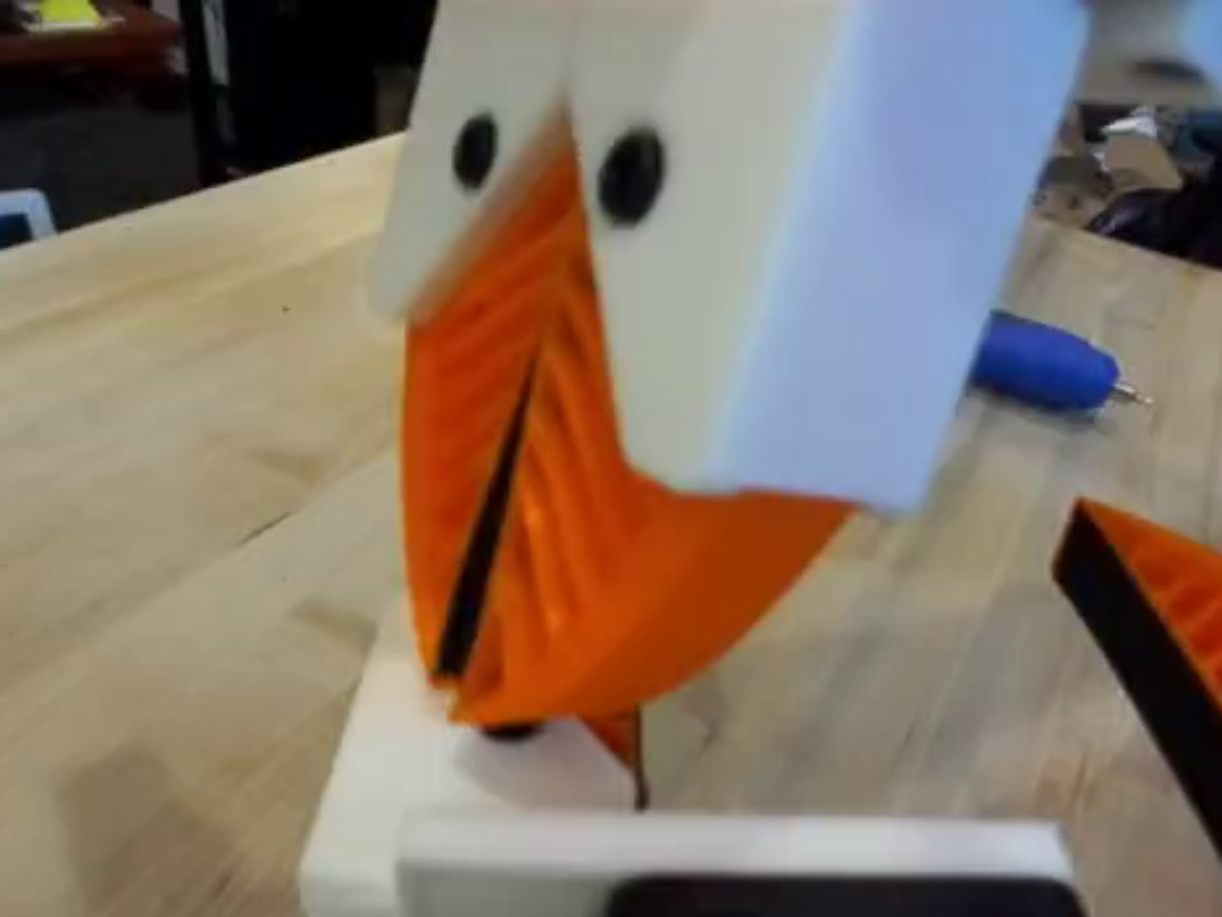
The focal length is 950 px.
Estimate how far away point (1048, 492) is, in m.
0.517
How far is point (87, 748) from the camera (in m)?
0.316
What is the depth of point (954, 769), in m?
0.357
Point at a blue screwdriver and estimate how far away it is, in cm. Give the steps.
Location: (1043, 367)
Edges: (1054, 408), (1077, 339)
Span in pixels = √((1077 − 1054)² + (408 − 339)²) = 73 px
Real span ≈ 4.3 cm
Distance from the camera = focal length × real span ÷ span in pixels = 950 × 4.3 ÷ 73 = 56.0 cm
